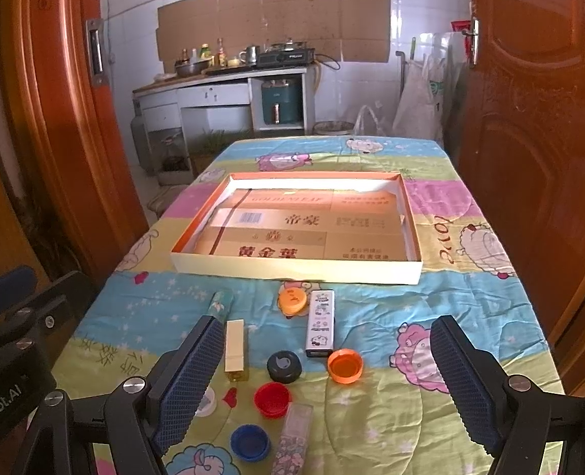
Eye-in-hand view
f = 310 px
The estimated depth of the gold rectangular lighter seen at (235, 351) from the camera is 27.0 cm.
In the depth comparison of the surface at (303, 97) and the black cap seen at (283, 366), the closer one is the black cap seen at (283, 366).
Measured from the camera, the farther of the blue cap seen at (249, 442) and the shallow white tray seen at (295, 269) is the shallow white tray.
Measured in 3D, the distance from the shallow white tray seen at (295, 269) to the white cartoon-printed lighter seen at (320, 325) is 7.8 cm.
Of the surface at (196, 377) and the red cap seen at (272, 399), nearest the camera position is the surface at (196, 377).
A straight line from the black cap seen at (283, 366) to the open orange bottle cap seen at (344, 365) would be 5.3 cm long.
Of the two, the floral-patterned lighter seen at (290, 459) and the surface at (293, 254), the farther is the surface at (293, 254).
